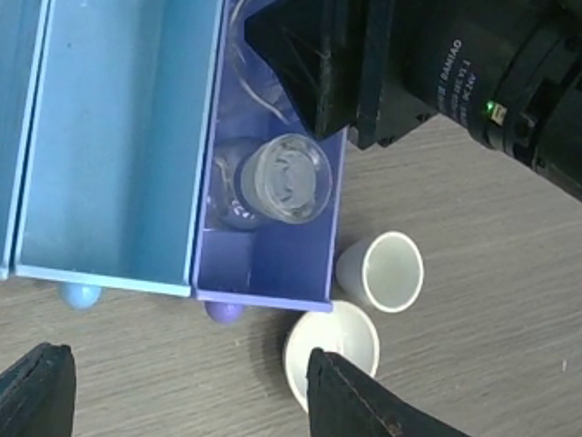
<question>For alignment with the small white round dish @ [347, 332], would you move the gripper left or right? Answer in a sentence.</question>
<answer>The side of the gripper that the small white round dish @ [347, 332] is on is the right.</answer>
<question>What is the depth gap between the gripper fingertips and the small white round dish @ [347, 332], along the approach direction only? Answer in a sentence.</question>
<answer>The approach depth from the fingertips to the small white round dish @ [347, 332] is about 14.7 centimeters.</answer>
